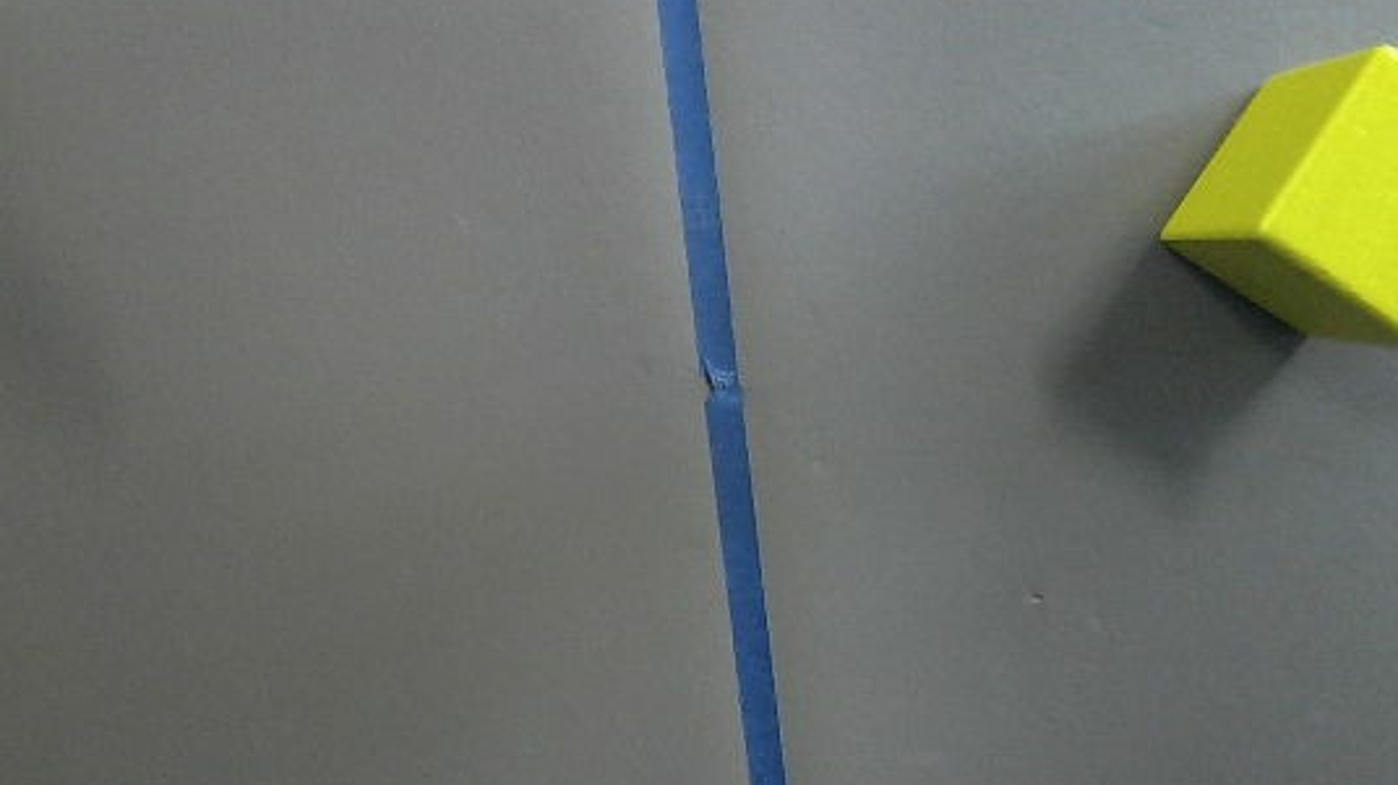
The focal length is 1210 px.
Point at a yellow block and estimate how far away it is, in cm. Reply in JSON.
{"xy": [1300, 202], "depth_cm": 26.7}
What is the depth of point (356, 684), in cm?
33.0
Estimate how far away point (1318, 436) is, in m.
0.319
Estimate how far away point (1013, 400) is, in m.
0.318
